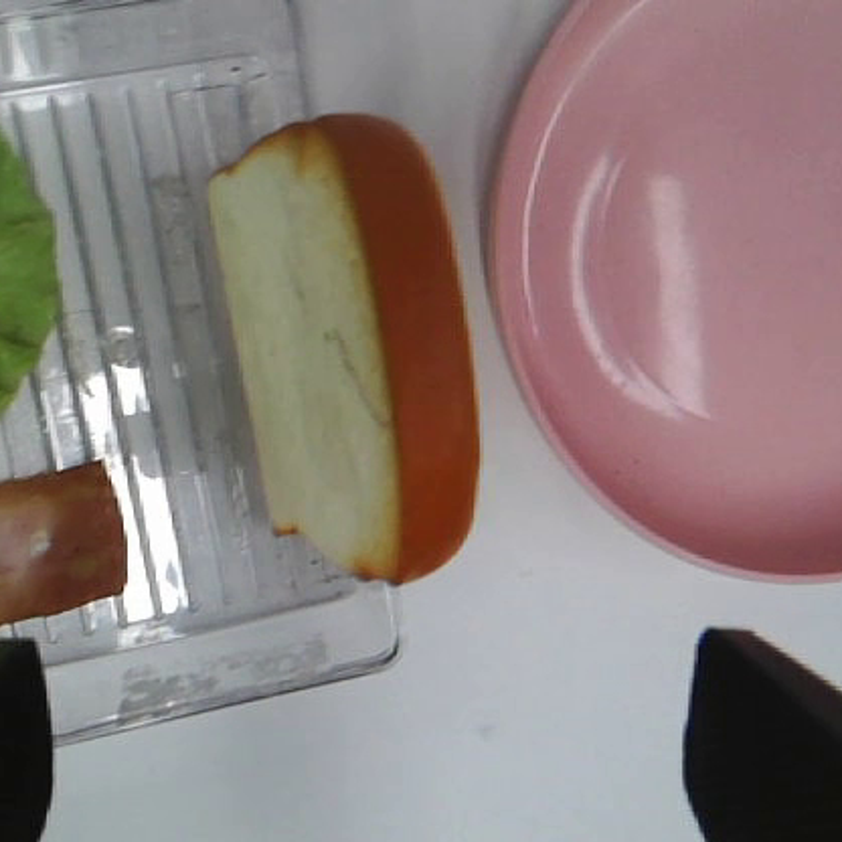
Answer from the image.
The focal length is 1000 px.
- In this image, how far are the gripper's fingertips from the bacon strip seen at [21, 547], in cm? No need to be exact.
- Distance is 21 cm.
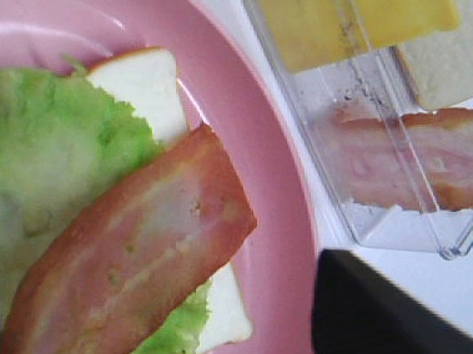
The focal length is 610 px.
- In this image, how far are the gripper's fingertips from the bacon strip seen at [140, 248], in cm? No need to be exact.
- Distance is 6 cm.
